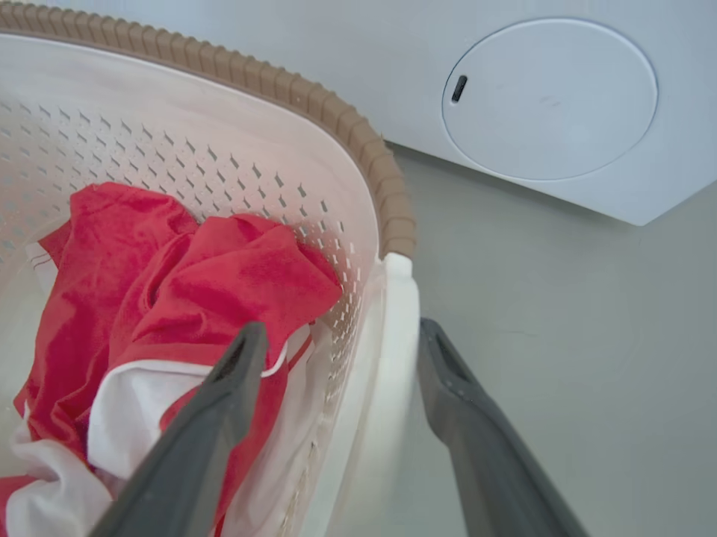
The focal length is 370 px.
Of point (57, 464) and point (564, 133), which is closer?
point (57, 464)

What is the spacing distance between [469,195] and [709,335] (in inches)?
7.58

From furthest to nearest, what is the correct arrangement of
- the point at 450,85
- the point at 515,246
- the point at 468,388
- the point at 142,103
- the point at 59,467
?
the point at 515,246, the point at 450,85, the point at 142,103, the point at 59,467, the point at 468,388

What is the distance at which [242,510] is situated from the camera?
161mm

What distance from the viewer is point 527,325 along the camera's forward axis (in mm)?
266

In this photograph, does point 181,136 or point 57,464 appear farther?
point 181,136

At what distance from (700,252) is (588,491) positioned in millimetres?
194

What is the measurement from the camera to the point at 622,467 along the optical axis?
239 millimetres

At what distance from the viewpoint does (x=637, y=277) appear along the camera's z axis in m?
0.278

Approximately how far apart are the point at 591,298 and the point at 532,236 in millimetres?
59

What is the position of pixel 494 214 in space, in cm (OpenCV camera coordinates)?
(10.3, -4.1, 28.9)

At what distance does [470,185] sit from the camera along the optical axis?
11.60 inches

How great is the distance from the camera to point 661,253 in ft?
0.930

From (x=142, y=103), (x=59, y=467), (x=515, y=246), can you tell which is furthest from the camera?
(x=515, y=246)

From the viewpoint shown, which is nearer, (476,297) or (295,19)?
(295,19)

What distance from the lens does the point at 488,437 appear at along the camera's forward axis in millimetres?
70

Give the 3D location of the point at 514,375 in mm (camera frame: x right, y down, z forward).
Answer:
(104, 72, 254)

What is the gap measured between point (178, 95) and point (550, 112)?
188 millimetres

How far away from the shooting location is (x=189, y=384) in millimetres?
121

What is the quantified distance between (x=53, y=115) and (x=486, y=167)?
0.866 ft

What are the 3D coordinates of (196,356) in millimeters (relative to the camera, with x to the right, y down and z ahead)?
(-55, 30, 123)

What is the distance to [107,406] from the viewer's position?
116mm

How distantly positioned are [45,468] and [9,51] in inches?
7.02
